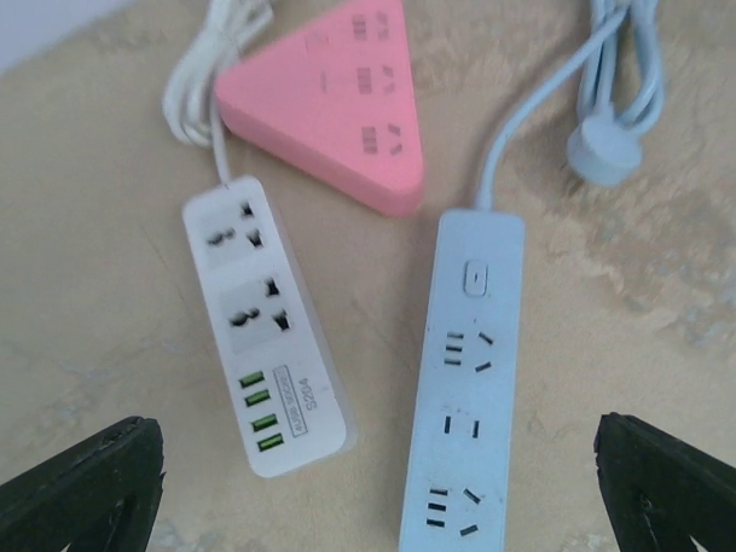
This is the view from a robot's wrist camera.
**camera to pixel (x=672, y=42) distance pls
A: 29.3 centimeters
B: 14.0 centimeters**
A

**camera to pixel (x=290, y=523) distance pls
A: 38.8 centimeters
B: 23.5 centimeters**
B

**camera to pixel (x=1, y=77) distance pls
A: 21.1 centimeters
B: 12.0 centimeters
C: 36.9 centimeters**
C

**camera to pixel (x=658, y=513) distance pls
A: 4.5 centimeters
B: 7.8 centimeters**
B

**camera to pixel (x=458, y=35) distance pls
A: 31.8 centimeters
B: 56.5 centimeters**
A

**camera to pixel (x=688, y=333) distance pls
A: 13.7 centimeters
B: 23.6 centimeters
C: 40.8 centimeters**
B

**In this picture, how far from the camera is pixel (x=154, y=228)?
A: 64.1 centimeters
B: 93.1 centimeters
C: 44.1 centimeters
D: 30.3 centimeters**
D

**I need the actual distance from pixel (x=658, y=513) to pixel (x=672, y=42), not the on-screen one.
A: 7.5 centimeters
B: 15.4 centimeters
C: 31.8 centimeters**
C

